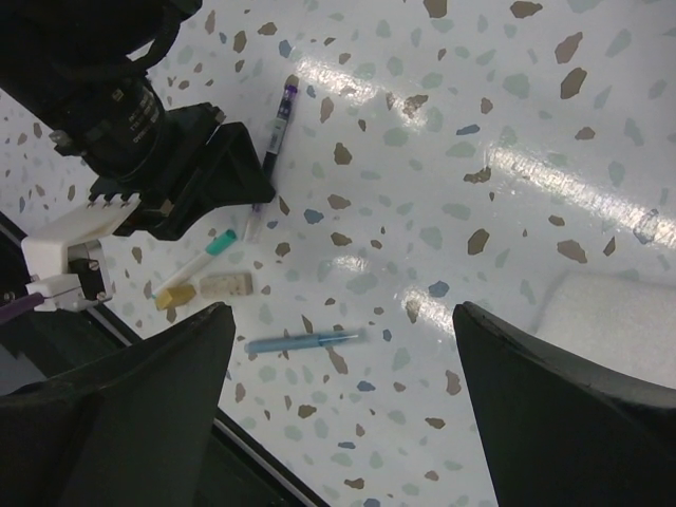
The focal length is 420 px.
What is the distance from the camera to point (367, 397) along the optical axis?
34.7 cm

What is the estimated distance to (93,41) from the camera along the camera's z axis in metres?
0.197

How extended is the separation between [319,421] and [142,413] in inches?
12.05

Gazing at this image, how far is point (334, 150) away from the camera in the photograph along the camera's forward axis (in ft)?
1.123

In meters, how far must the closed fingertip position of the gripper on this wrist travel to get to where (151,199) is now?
0.168

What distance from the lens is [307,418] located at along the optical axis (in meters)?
0.373

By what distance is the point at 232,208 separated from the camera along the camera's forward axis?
0.390 metres

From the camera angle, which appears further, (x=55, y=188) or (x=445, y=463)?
(x=55, y=188)

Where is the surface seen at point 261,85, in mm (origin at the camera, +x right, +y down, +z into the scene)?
(-75, -155, 366)

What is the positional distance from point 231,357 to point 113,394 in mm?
344

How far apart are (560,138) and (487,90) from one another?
0.197 ft

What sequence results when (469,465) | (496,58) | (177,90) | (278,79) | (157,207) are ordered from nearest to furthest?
1. (157,207)
2. (496,58)
3. (469,465)
4. (278,79)
5. (177,90)

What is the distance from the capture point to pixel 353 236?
341mm

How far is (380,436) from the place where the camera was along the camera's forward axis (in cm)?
34.5

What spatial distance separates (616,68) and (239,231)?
31.4 cm

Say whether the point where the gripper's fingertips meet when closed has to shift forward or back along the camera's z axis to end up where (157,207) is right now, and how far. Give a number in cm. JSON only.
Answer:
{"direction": "forward", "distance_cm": 10.2}

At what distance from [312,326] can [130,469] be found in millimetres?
285

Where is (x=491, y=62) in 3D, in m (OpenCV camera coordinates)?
(0.101, -0.137, 0.287)

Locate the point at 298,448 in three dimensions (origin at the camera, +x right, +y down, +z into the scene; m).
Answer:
(-0.044, 0.173, 0.380)

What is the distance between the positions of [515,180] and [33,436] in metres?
0.292

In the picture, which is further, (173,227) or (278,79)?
(278,79)

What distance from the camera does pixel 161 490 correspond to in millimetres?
93

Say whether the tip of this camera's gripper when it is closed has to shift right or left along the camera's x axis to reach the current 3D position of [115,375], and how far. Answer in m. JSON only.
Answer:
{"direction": "left", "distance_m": 0.044}

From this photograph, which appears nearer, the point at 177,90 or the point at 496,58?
the point at 496,58

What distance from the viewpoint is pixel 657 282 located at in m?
0.258

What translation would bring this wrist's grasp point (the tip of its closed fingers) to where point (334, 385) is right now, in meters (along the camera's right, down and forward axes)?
(-0.009, 0.090, 0.210)

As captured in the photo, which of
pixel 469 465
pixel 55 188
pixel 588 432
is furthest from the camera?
pixel 55 188
